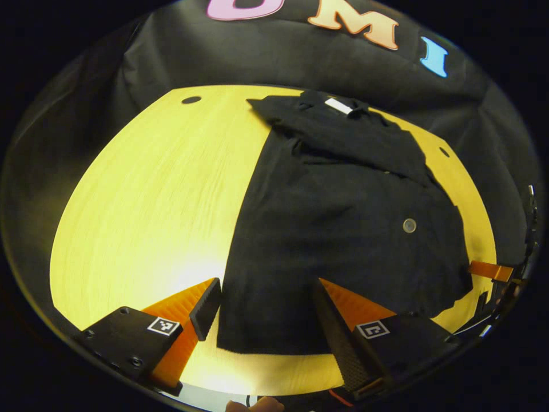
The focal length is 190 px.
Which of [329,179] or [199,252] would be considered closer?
[199,252]

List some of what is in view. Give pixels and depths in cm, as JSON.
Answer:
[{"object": "round button", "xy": [409, 225], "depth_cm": 18.6}, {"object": "black garment", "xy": [340, 217], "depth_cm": 18.6}]

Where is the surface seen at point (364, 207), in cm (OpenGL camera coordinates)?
(10.6, -0.2, -19.5)

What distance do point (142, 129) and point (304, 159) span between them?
347 mm

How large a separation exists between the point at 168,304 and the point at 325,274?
135 mm

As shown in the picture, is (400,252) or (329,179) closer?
(400,252)

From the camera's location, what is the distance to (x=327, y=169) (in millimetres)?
226

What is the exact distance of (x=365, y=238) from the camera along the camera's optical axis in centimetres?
17.4

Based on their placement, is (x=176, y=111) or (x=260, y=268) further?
(x=176, y=111)

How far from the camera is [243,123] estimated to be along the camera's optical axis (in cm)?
28.8

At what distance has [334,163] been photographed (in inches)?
9.13

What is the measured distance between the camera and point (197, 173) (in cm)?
21.8

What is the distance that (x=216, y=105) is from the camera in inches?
13.07

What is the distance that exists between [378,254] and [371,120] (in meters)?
0.347

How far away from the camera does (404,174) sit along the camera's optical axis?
0.233 metres

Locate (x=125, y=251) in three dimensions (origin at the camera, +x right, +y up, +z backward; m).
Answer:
(-0.172, -0.059, -0.150)

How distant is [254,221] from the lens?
180 millimetres

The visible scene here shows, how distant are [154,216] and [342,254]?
0.701 feet
